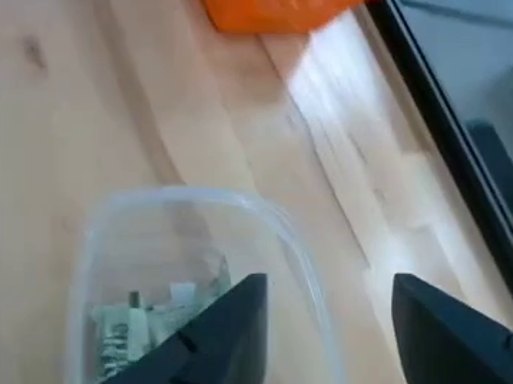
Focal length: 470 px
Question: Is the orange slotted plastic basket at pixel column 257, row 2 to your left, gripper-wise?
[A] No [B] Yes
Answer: B

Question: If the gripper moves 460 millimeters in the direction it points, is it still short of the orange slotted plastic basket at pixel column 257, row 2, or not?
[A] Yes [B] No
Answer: B

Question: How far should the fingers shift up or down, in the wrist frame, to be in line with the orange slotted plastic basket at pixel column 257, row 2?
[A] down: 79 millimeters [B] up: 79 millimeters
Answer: B

